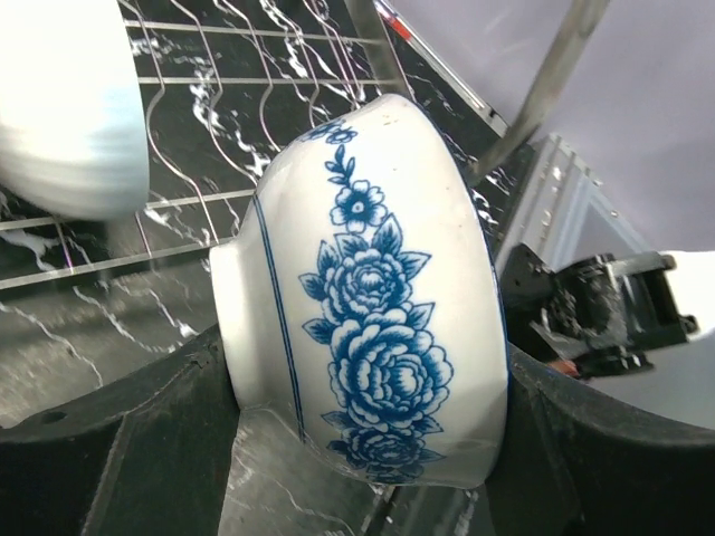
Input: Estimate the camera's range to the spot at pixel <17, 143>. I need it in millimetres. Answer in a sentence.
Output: From where the picture was taken, the spot at pixel <17, 143> is about 187 millimetres away.
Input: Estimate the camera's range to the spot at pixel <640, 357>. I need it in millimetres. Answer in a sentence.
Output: From where the picture was taken, the spot at pixel <640, 357> is about 335 millimetres away.
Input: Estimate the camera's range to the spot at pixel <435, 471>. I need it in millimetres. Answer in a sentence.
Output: From where the picture was taken, the spot at pixel <435, 471> is about 110 millimetres away.
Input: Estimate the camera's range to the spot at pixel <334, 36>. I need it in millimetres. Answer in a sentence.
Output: From where the picture was taken, the spot at pixel <334, 36> is about 460 millimetres away.
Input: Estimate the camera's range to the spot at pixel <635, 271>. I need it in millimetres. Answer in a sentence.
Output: From where the picture was taken, the spot at pixel <635, 271> is about 340 millimetres away.
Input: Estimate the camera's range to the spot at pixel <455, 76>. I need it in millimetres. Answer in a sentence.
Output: From where the picture was taken, the spot at pixel <455, 76> is about 570 millimetres away.
